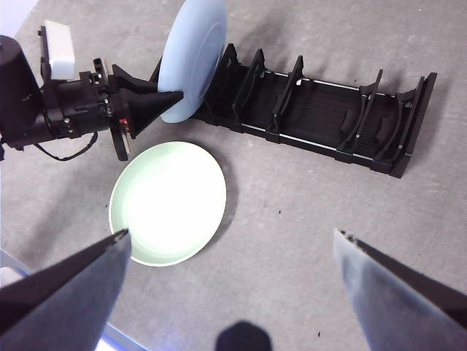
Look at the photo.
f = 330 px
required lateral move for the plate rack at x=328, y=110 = right
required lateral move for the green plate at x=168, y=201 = left
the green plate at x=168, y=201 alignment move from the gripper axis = 11.6 centimetres to the left, then 16.5 centimetres down
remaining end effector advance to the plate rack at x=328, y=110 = 39.6 centimetres
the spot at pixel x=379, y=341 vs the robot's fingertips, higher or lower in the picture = lower
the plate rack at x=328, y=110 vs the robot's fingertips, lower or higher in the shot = higher
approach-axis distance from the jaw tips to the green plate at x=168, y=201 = 37.4 centimetres
